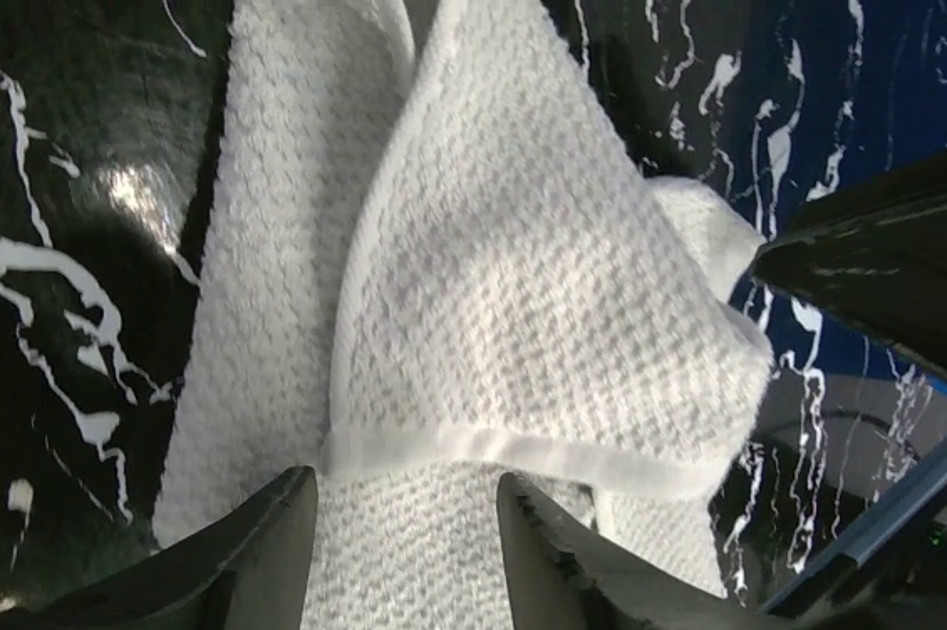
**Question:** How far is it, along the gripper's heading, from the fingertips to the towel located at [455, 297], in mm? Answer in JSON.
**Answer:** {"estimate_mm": 28}

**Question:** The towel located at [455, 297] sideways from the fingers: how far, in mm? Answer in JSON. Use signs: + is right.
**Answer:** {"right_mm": 10}

